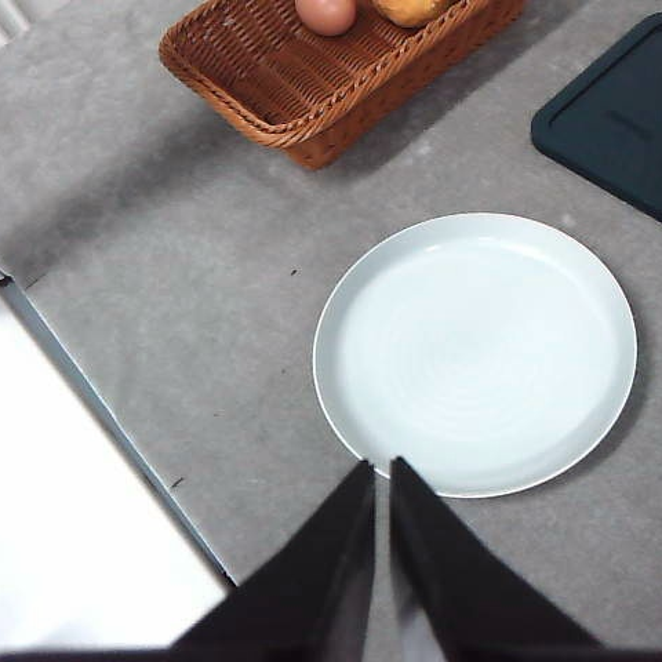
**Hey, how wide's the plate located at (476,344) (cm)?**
Approximately 18 cm.

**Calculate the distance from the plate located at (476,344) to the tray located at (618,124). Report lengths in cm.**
Roughly 19 cm in a straight line.

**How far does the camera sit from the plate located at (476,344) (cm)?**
Roughly 38 cm.

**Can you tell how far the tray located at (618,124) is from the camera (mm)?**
That's 434 mm.

